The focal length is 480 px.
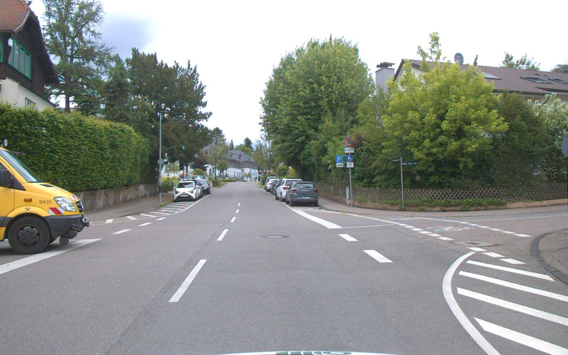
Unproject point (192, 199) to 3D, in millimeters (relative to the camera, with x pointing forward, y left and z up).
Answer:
(35224, 7084, -1743)

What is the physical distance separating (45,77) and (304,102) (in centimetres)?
2199

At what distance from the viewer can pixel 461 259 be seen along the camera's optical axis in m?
8.80

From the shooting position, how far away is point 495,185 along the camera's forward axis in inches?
945

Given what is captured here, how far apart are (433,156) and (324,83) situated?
20.7 m

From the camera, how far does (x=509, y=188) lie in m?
23.7

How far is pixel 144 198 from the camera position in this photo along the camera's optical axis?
1507 inches

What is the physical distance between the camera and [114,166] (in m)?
28.0

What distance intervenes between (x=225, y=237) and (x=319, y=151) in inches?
979

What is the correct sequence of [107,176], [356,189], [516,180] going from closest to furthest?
[516,180] < [107,176] < [356,189]

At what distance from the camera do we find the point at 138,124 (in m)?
35.6

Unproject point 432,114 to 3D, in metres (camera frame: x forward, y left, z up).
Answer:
(25.10, -7.57, 3.02)

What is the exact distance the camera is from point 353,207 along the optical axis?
28171mm

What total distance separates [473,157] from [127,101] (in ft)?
81.4

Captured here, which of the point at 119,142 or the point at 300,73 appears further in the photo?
the point at 300,73

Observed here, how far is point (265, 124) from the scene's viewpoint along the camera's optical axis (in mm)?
49765

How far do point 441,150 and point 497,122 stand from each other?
283 centimetres

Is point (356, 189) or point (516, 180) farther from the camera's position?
point (356, 189)

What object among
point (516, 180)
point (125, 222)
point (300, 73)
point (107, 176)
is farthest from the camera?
point (300, 73)

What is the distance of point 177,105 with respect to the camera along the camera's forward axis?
141 ft

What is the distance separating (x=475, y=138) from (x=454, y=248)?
14415 mm

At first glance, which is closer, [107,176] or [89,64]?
[107,176]

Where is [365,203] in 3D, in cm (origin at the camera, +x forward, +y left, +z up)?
(2720, -439, -158)
